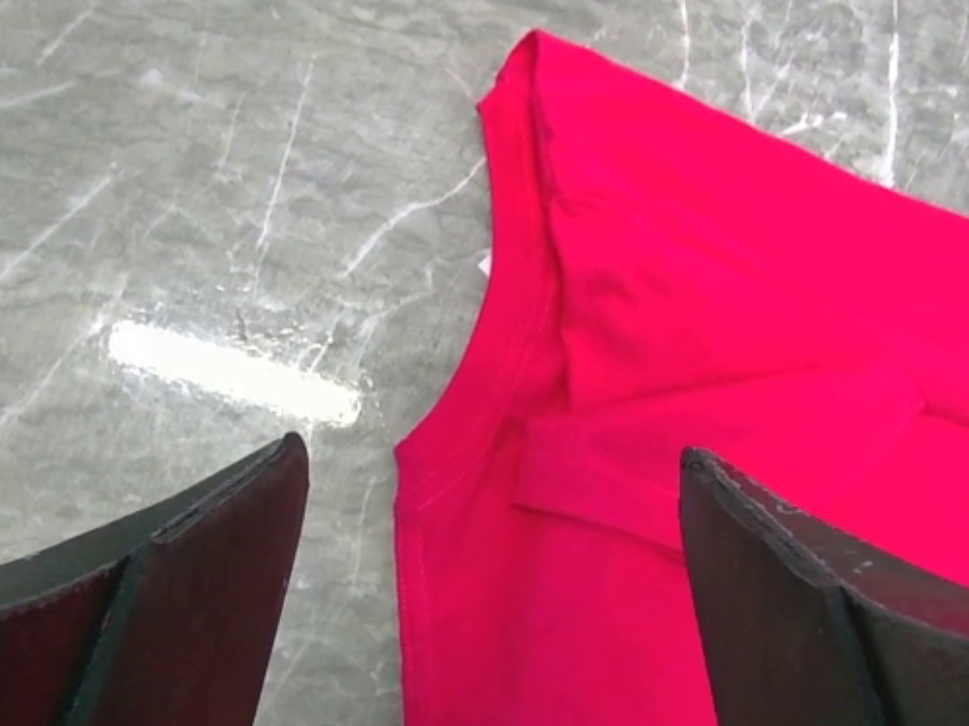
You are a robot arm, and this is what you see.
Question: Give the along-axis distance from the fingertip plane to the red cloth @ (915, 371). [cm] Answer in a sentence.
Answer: Moving straight along its axis, the tool tip reaches the level of the red cloth @ (915, 371) after 15.5 cm.

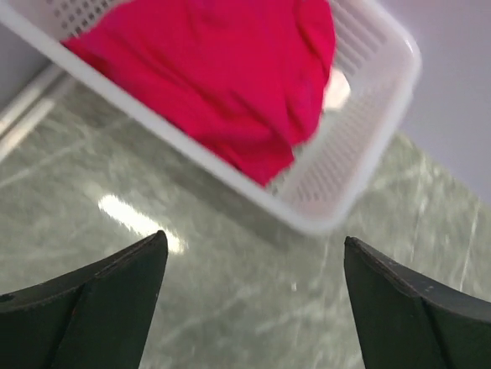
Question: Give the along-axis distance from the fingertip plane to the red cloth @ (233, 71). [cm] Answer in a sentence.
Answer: Moving straight along its axis, the tool tip reaches the level of the red cloth @ (233, 71) after 18.0 cm.

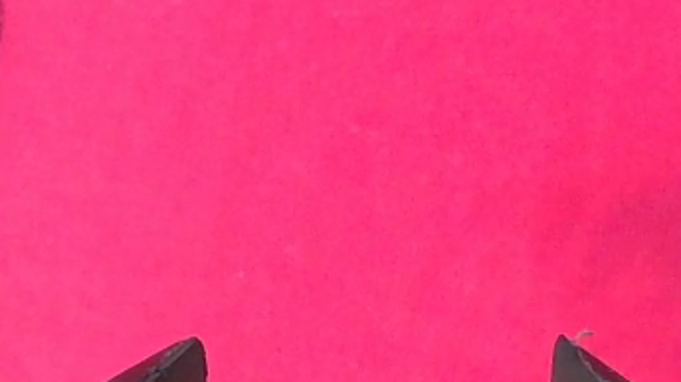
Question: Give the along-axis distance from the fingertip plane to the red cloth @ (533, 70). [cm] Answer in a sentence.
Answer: Moving straight along its axis, the tool tip reaches the level of the red cloth @ (533, 70) after 11.6 cm.

